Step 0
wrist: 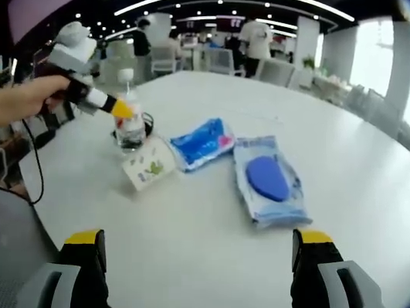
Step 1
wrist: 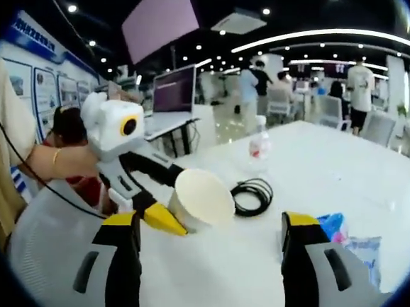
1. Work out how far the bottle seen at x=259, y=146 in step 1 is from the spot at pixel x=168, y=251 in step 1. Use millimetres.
335
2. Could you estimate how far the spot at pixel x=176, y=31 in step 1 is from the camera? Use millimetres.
454
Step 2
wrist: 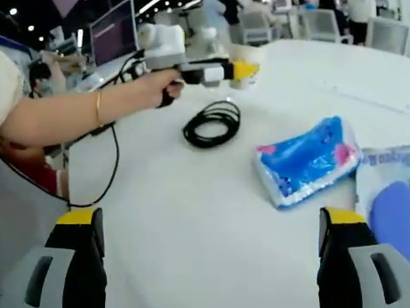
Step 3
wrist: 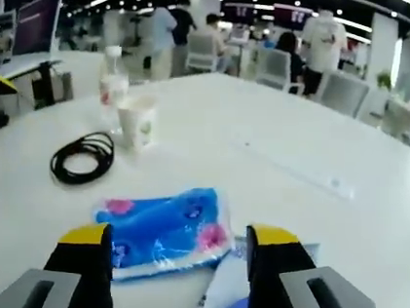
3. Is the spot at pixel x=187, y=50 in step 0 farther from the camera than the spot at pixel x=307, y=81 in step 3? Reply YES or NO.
YES
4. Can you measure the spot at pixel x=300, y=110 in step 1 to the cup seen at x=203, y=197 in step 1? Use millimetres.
3593
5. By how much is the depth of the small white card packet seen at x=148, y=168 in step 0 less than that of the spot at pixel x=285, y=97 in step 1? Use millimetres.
2181
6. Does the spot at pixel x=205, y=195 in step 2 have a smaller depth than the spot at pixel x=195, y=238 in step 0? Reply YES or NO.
NO
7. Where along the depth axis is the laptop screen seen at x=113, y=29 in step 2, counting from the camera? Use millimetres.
560
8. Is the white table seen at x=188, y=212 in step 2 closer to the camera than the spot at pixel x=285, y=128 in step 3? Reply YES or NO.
YES
